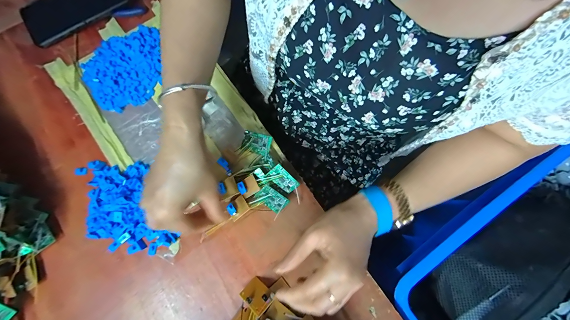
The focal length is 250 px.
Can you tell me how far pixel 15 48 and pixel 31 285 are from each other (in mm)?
393

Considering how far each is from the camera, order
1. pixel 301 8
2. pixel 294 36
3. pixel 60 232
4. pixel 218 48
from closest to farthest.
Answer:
pixel 301 8
pixel 294 36
pixel 218 48
pixel 60 232

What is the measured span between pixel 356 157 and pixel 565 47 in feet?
0.986

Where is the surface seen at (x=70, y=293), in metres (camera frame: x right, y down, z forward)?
(-0.295, 0.183, 0.337)

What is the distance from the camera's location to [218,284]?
1.108ft

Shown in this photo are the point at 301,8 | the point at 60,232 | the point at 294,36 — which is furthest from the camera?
the point at 60,232

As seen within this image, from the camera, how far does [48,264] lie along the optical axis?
0.343 meters

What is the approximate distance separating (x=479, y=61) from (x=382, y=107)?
78 mm

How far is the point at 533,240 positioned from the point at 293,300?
1.226 ft

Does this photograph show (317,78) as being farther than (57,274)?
No

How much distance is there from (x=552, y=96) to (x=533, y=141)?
93 millimetres

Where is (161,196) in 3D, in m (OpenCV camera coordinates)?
(-0.119, 0.035, 0.237)

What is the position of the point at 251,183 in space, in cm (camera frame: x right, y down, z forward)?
(-4.6, 3.3, 34.1)

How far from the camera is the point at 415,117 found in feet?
0.771

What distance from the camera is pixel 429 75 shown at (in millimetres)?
204

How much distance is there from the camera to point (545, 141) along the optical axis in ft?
0.828

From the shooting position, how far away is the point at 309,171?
1.458ft

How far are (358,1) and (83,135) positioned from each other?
430mm

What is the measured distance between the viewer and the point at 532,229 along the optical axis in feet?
1.221

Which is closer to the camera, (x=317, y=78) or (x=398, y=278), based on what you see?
(x=317, y=78)

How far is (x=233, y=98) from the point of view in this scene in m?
0.384

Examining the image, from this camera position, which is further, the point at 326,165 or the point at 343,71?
the point at 326,165

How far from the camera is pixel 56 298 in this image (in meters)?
0.335
